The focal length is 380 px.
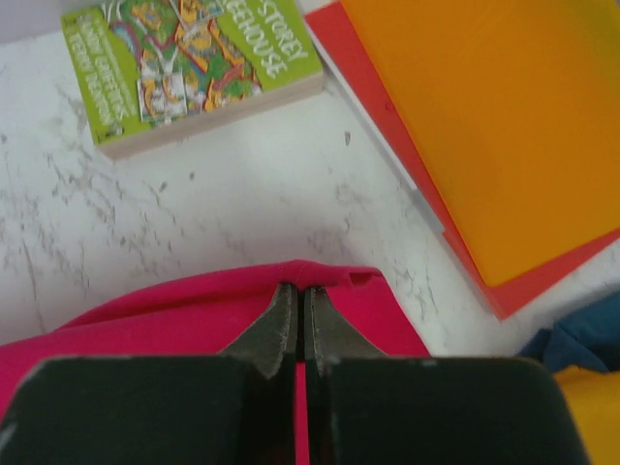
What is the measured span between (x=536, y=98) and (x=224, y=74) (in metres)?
0.274

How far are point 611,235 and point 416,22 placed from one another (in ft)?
0.826

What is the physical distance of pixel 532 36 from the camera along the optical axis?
1.122 ft

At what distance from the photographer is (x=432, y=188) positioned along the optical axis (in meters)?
0.318

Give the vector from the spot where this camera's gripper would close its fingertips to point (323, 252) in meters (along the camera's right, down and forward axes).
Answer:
(0.015, -0.005, 0.175)

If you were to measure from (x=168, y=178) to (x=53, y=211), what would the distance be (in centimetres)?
10.1

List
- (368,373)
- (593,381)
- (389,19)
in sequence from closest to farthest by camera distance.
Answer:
1. (368,373)
2. (593,381)
3. (389,19)

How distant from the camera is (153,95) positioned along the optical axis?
0.313 m

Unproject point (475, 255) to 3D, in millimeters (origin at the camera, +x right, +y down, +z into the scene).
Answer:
(137, 18, 308)

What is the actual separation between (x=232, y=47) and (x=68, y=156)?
0.173 meters

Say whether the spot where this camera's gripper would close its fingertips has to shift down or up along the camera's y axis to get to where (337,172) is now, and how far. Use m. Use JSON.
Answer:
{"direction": "up", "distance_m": 0.074}

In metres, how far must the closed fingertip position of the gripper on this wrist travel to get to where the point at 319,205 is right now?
0.187

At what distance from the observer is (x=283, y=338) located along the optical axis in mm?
87

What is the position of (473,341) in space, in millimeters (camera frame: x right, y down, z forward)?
(139, 91, 317)

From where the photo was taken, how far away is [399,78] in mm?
331

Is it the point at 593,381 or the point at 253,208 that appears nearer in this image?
the point at 593,381

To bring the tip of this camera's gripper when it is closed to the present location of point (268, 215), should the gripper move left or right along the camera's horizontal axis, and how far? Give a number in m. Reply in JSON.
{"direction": "left", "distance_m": 0.032}

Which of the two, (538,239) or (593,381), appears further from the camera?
(538,239)

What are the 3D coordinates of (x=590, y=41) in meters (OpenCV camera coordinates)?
(0.258, -0.176, 0.343)

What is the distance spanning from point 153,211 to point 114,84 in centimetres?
11.0

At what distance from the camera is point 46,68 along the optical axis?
0.342 metres

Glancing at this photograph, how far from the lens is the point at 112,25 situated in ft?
1.059

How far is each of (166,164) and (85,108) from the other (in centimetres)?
7.6

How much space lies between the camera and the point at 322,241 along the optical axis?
1.068 ft

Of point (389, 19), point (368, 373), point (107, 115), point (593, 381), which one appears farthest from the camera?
point (389, 19)

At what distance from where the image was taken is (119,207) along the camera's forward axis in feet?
1.064

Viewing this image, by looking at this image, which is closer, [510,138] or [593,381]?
[593,381]
